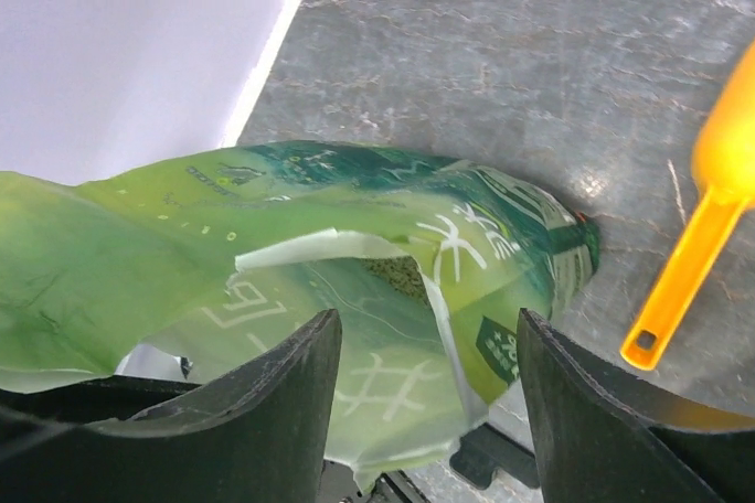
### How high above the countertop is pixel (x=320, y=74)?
0.0 centimetres.

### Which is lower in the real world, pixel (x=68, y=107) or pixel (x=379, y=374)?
Pixel (x=68, y=107).

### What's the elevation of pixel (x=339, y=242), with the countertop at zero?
22.8 centimetres.

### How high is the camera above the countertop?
34.5 centimetres.

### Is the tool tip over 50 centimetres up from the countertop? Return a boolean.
False.

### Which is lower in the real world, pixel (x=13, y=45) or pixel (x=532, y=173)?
Pixel (x=532, y=173).

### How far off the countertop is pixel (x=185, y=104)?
1.9 centimetres.

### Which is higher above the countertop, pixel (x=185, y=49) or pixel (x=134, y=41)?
Pixel (x=134, y=41).

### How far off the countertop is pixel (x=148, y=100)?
5.4 centimetres.

